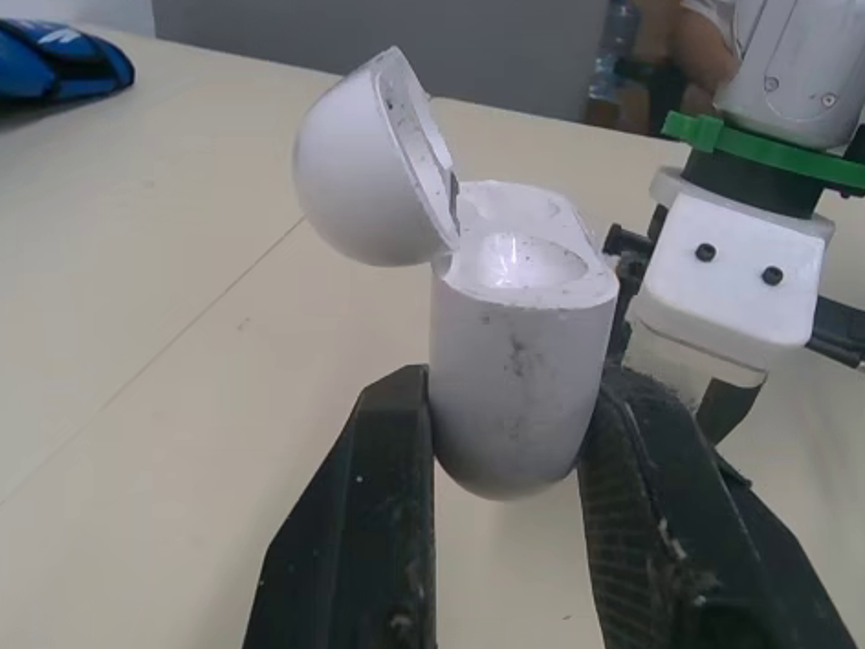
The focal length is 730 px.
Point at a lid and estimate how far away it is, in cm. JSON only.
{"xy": [374, 164], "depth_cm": 7.4}
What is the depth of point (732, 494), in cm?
6.6
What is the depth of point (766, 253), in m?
0.197
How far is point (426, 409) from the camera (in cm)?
8.2
